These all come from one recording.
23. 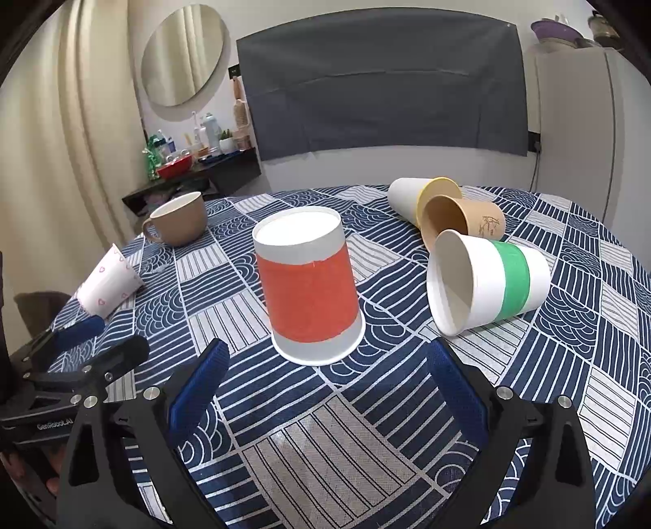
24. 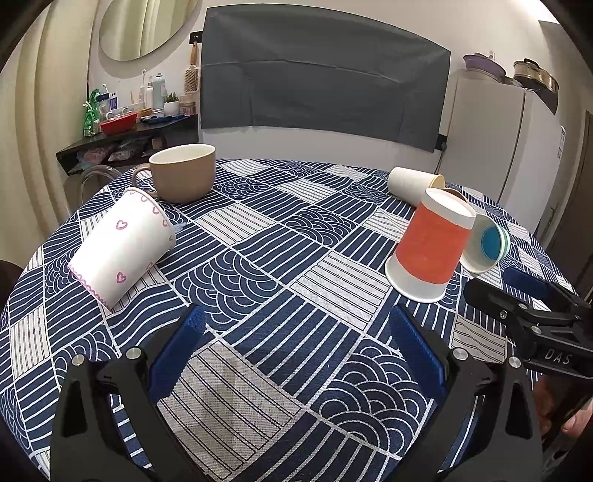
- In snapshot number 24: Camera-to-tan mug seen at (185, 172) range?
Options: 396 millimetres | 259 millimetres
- 259 millimetres
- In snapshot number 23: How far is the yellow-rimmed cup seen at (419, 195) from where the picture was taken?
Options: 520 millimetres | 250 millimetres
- 250 millimetres
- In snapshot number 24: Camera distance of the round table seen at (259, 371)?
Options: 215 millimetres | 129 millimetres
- 129 millimetres
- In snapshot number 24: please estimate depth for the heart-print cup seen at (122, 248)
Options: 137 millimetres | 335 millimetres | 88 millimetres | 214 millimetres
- 137 millimetres
